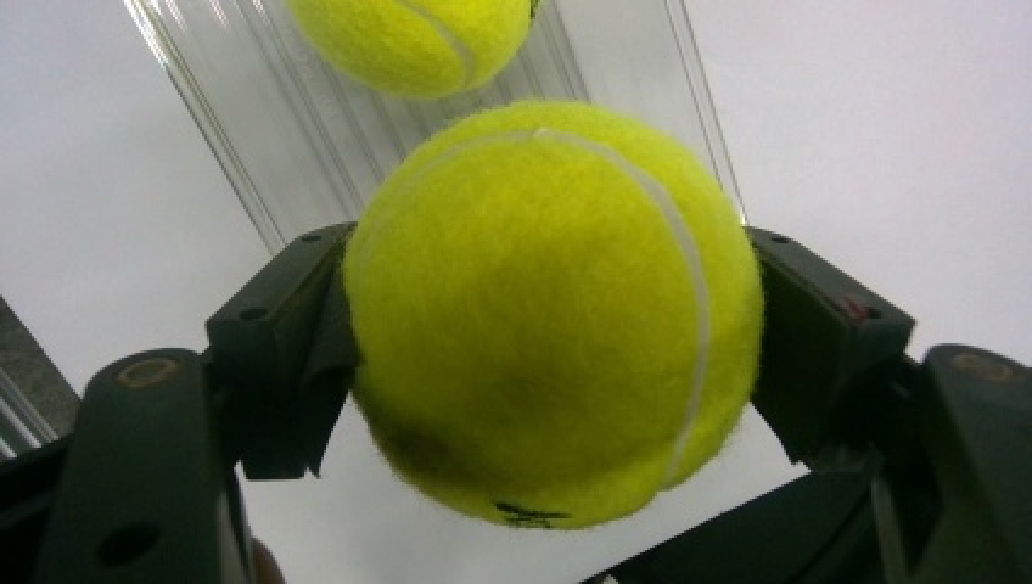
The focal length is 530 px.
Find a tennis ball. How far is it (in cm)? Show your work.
Position in the image: (419, 47)
Opposite edges: (317, 48), (517, 48)
Size in the image = 517 - 317 = 200 px
Physical size ~ 4.8 cm
Depth = focal length * physical size / size in the image = 530 * 4.8 / 200 = 12.7 cm
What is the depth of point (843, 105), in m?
0.198
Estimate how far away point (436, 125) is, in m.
0.177
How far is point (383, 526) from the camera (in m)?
0.212
